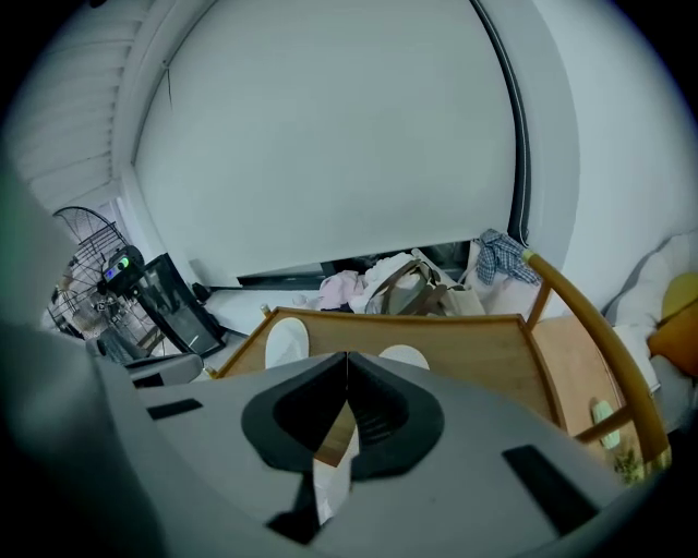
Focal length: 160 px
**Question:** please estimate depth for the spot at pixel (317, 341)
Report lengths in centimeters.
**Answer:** Roughly 35.1 cm.

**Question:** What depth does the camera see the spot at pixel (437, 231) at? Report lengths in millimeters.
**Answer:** Roughly 600 mm.

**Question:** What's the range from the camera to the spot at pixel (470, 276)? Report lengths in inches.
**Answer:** Roughly 23.2 in.

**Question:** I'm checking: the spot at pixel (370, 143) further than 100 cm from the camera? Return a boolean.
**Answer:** False

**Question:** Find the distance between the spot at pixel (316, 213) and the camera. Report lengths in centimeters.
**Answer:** Roughly 66.1 cm.

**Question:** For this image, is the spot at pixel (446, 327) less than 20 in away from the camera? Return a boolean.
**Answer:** True

